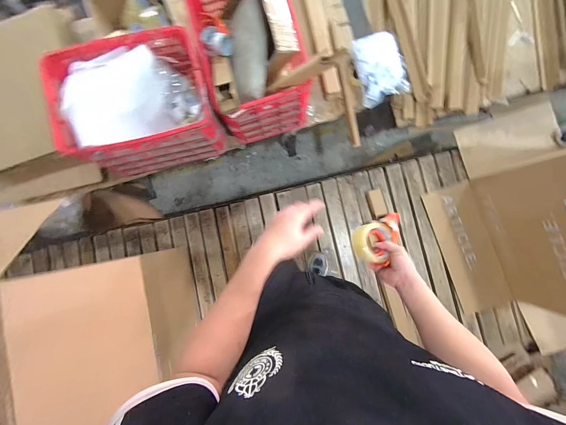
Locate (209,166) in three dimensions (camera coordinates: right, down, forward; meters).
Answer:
(-0.634, -0.398, 2.073)

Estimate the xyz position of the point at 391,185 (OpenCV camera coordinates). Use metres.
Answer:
(0.674, -0.166, 1.487)

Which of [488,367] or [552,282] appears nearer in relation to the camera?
[488,367]

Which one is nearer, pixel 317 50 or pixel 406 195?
pixel 317 50

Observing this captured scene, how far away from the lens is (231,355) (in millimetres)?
395

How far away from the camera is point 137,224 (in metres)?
1.66

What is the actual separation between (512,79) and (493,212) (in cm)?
74.3

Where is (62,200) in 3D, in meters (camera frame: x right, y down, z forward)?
(-1.588, -0.089, 1.720)

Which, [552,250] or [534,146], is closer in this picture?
[552,250]

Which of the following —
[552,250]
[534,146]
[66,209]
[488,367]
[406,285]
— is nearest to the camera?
[488,367]

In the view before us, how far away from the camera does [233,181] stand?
85.11 inches

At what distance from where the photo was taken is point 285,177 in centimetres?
215.0

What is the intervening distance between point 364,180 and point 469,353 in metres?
1.17

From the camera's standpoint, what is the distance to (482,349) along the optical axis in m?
0.42

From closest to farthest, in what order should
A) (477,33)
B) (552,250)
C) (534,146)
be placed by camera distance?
(552,250)
(477,33)
(534,146)

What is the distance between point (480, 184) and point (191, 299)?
181.1 cm

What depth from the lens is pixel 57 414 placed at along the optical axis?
60.4 cm

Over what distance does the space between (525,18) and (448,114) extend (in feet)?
2.28

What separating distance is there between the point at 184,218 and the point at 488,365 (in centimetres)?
150.3

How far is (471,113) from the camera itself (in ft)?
4.16

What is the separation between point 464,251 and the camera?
1425 millimetres

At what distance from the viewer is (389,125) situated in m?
2.06

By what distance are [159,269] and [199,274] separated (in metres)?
0.30
